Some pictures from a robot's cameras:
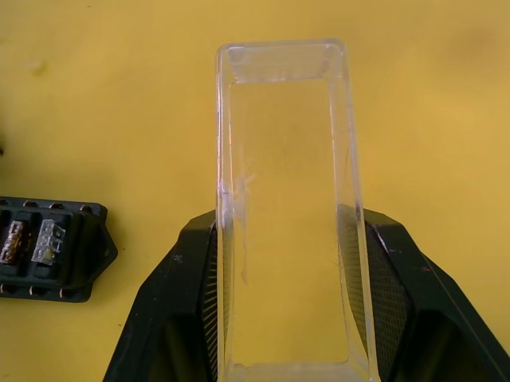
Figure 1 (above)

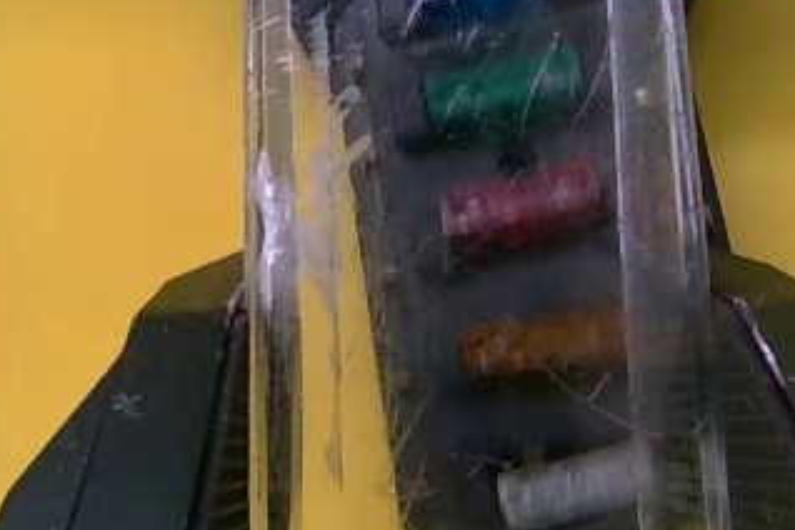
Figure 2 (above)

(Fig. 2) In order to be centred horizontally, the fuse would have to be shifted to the left.
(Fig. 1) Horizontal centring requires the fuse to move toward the right.
